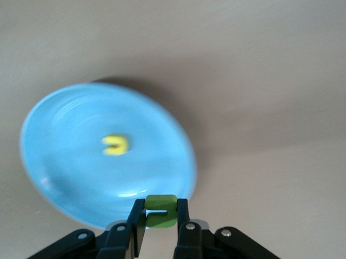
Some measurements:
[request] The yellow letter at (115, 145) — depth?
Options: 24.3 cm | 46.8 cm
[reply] 24.3 cm
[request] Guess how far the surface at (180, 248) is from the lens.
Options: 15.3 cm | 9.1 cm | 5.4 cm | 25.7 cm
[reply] 9.1 cm
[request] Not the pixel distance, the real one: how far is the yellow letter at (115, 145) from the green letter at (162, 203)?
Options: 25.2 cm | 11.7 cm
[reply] 11.7 cm
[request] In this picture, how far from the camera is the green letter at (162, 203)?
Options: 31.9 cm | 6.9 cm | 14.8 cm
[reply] 14.8 cm
